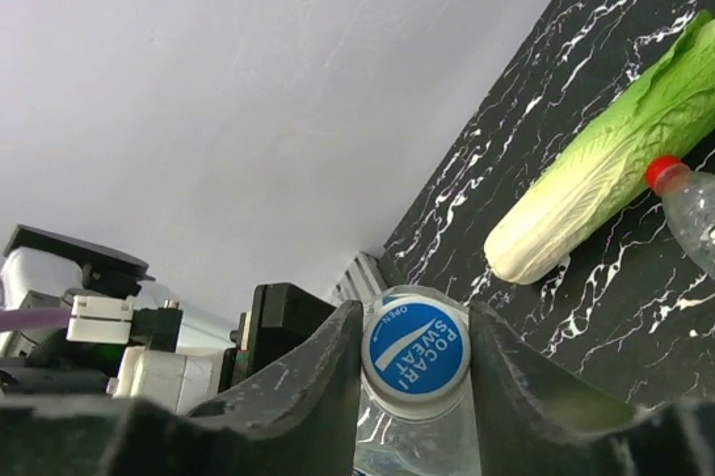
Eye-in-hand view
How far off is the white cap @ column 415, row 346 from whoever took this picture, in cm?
approx. 12.7 cm
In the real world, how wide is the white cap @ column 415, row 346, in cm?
approx. 2.6 cm
